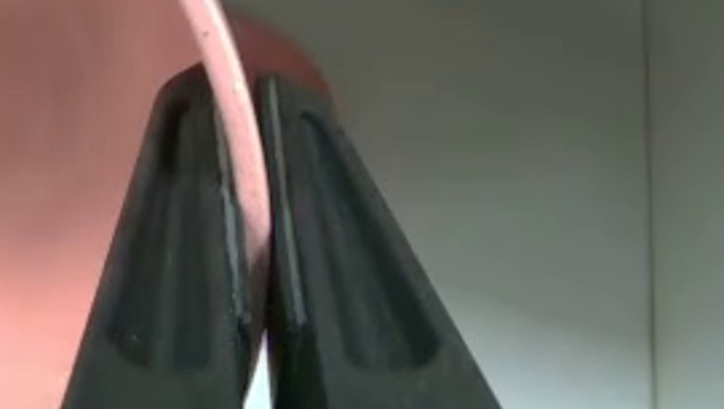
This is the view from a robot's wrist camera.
the point at x=602, y=265 camera distance (millimetres): 414
measured distance the point at x=33, y=249 to the point at x=351, y=396 (millimetres): 89
depth at the point at x=500, y=215 (millimetres): 422
the point at x=442, y=378 vs the point at x=33, y=249 nearer: point at x=442, y=378
the point at x=145, y=231 z distance from camera (millimetres): 89
depth reading for the point at x=276, y=244 (millimetres): 91
